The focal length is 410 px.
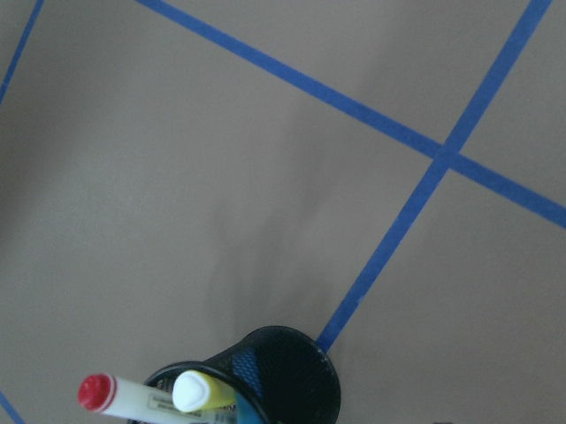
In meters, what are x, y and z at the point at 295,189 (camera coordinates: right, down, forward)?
(0.008, -0.014, 0.273)

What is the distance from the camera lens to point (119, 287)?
0.337 m

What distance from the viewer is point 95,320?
348 millimetres

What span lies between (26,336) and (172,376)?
0.266 metres

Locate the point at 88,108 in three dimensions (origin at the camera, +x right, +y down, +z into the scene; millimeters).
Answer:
(-168, -89, 353)

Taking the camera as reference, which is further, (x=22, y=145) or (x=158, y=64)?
(x=22, y=145)

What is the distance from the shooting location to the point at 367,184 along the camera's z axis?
0.254 m

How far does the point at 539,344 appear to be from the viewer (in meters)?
0.216

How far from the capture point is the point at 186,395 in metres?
0.180

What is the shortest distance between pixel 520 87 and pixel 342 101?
9.9 cm

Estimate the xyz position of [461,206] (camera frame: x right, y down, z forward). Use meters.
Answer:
(0.101, -0.002, 0.232)

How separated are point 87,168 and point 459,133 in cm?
29.6

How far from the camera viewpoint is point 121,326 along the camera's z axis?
33.6 cm

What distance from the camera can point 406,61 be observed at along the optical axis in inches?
9.62

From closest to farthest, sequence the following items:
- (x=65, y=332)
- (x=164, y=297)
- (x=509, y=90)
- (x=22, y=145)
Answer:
(x=509, y=90) < (x=164, y=297) < (x=65, y=332) < (x=22, y=145)

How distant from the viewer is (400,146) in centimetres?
24.6

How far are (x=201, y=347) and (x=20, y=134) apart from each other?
0.273 m

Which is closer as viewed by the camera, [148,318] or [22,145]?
[148,318]

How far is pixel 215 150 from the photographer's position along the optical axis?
300 millimetres

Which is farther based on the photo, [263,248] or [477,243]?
[263,248]

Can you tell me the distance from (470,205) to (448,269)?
3.9 cm

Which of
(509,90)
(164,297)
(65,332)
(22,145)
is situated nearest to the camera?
(509,90)

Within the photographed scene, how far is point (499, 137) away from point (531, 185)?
31 millimetres
